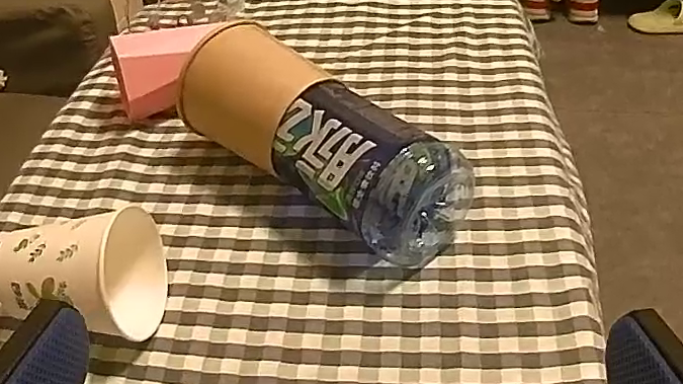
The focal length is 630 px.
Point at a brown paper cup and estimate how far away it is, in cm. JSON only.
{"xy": [240, 81], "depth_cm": 38.7}
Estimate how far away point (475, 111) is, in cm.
45.5
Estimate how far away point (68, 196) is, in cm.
41.3
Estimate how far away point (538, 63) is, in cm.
51.0
